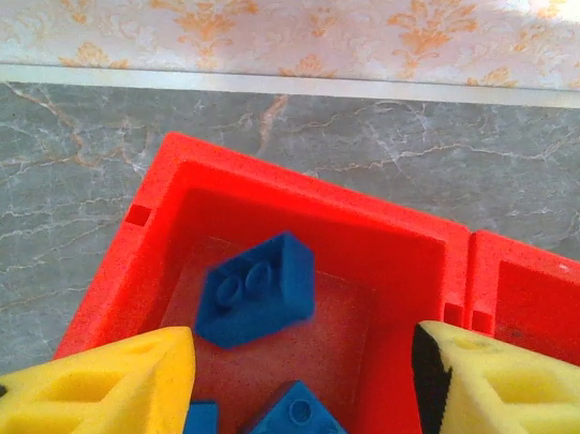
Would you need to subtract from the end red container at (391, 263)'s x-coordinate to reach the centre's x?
yes

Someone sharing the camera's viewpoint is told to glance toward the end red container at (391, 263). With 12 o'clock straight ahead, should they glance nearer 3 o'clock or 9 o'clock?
3 o'clock

